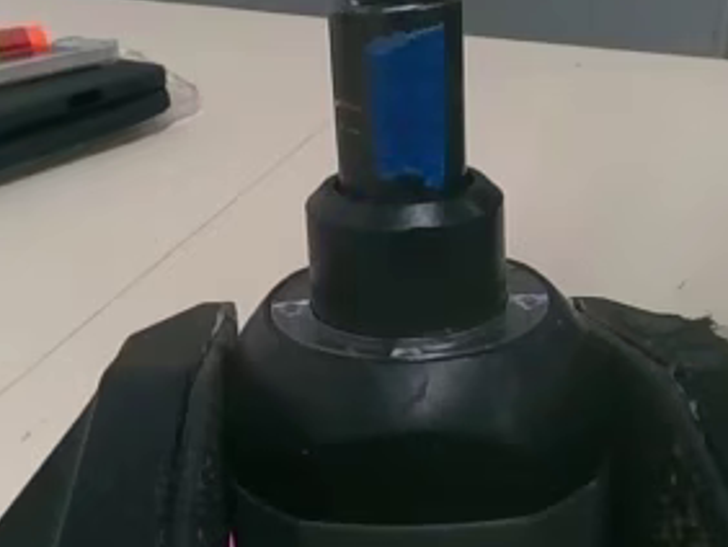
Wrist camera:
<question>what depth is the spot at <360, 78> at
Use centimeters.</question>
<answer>7.7</answer>
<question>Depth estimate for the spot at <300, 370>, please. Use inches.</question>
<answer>3.1</answer>
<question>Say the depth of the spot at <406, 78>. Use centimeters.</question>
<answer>7.6</answer>
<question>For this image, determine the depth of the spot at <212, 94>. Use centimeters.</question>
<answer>58.2</answer>
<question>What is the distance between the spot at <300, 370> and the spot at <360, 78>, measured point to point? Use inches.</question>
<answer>0.9</answer>
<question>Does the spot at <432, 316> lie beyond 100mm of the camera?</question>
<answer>Nope</answer>
